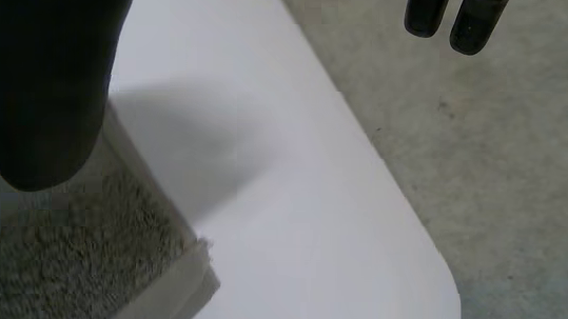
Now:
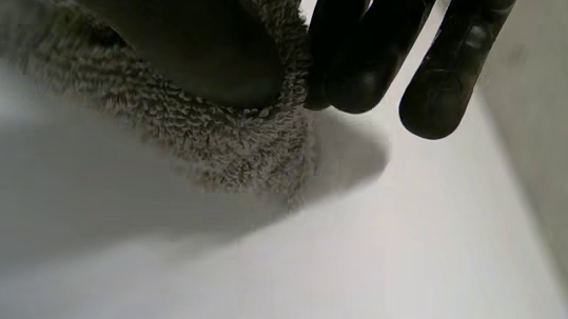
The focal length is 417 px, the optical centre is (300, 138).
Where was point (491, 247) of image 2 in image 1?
[339, 216]
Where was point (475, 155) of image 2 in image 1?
[307, 110]
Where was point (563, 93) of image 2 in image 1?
[391, 26]
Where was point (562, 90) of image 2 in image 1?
[389, 23]
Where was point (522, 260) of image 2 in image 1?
[379, 220]
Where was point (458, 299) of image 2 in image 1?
[294, 300]
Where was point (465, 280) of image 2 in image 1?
[303, 270]
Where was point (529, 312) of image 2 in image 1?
[395, 277]
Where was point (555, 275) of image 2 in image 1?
[419, 225]
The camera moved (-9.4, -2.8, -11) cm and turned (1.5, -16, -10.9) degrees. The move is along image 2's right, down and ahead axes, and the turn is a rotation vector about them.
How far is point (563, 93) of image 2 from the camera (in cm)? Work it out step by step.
Same point in image 1: (391, 26)
Lens distortion: small
Corrected for the turn = (391, 26) rotated by (-1.5, 16, 10.9) degrees = (545, 58)
Shift in y = 58 − 93 = -35 px
Pixels from centre = 58 − 138 = -80 px
Depth = (focal length × move down − pixels from centre × move ahead) ÷ shift = (417 × (-2.8) − (-80) × (-11)) ÷ (-35) = (-1167.6 − 880) ÷ (-35) = -2047.6 ÷ (-35) = 58.5 cm
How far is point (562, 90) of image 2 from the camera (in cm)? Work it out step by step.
Same point in image 1: (389, 23)
Lens distortion: small
Corrected for the turn = (389, 23) rotated by (-1.5, 16, 10.9) degrees = (543, 55)
Shift in y = 55 − 90 = -35 px
Pixels from centre = 55 − 138 = -83 px
Depth = (focal length × move down − pixels from centre × move ahead) ÷ shift = (417 × (-2.8) − (-83) × (-11)) ÷ (-35) = (-1167.6 − 913) ÷ (-35) = -2080.6 ÷ (-35) = 59.4 cm
